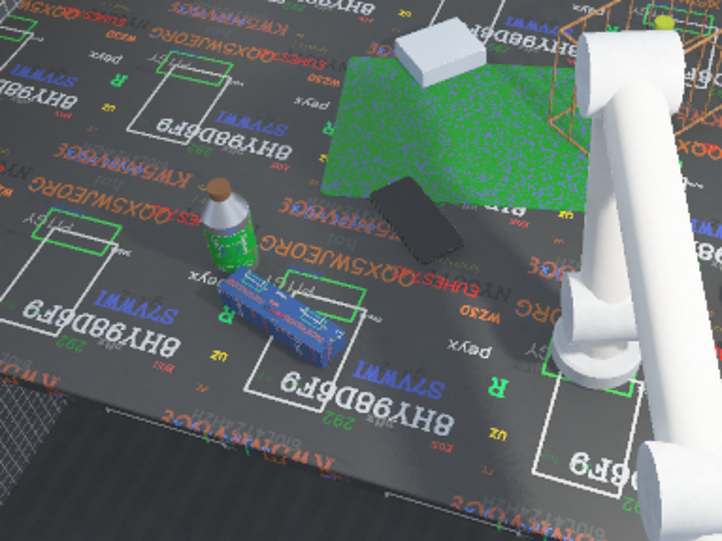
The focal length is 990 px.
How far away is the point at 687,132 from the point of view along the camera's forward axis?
1.534m

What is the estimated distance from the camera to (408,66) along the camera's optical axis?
1.649m

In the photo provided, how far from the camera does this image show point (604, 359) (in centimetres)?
124.3

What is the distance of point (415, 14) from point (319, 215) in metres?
0.498

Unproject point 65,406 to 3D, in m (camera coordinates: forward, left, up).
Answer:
(2.339, 0.675, -0.309)

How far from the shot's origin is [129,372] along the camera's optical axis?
1.320 m

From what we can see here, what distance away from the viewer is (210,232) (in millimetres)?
1333

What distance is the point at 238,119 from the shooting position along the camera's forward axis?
160.5 cm

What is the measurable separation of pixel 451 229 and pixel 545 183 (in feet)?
0.571

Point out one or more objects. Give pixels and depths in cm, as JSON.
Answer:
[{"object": "phone", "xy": [417, 219], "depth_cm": 144.1}, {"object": "box", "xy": [281, 317], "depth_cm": 131.3}, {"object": "bottle", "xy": [229, 229], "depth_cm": 132.1}]

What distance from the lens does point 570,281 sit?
1184 millimetres

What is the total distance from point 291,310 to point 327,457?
0.675ft

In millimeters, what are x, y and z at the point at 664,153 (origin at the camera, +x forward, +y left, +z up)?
(969, -304, 117)

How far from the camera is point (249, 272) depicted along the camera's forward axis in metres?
1.363

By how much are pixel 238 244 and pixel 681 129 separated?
2.355ft
